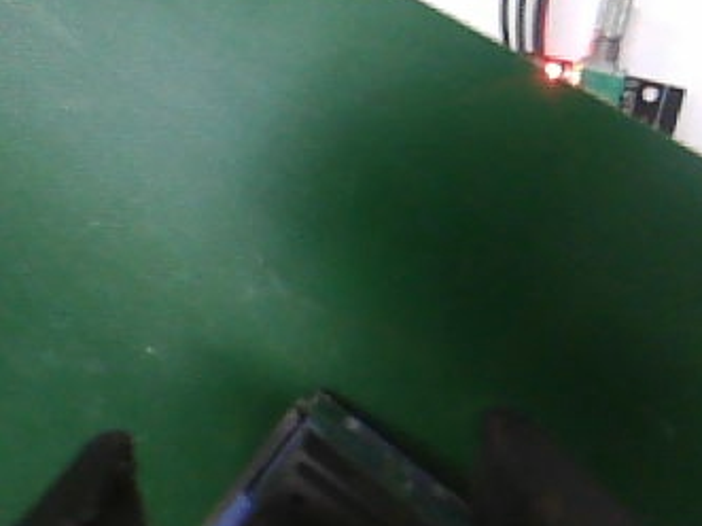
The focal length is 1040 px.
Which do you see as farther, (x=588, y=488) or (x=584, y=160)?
(x=584, y=160)

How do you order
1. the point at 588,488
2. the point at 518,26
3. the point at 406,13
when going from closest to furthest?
1. the point at 588,488
2. the point at 406,13
3. the point at 518,26

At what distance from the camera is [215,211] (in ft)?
0.537

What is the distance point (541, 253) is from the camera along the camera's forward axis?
0.161m

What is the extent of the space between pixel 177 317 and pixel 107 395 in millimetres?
17

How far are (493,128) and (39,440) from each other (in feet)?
0.288

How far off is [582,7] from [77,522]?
0.555 ft

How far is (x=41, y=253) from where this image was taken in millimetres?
166

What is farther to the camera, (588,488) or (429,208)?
(429,208)

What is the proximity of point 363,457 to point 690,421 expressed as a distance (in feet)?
0.163

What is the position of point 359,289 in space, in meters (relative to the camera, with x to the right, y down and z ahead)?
(0.001, 0.004, 0.163)

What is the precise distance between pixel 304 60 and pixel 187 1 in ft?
0.068

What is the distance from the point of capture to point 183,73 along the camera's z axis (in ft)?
0.530

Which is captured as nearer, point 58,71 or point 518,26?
point 58,71

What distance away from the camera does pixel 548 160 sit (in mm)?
159

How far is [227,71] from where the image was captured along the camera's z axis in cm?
16.1

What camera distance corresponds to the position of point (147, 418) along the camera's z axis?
167 millimetres

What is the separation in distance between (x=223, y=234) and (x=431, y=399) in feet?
0.136

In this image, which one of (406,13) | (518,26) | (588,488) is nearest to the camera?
(588,488)

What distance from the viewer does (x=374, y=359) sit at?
0.164m

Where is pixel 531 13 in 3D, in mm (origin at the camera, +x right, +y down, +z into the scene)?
(38, -53, 222)

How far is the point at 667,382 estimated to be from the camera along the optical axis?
0.532 feet

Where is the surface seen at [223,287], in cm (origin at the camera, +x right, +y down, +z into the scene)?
(-2.0, 0.4, 16.5)
